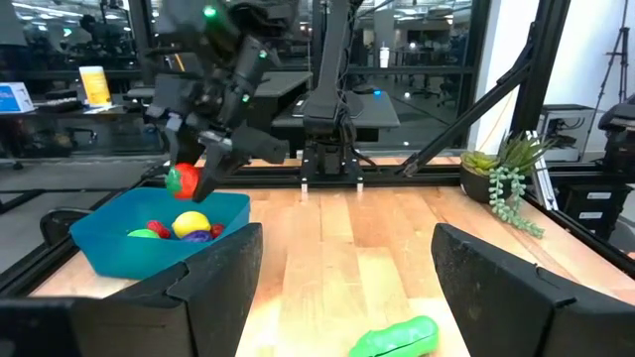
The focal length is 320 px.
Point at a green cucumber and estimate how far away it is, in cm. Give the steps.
Location: (409, 340)
Endpoints: (362, 336), (438, 336)
Size in the image = 438 - 362 = 76 px
Physical size ≈ 6.7 cm
Distance from the camera = focal length * physical size / size in the image = 320 * 6.7 / 76 = 28.2 cm
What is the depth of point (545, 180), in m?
0.547
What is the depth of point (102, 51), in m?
3.093
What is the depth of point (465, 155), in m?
0.579
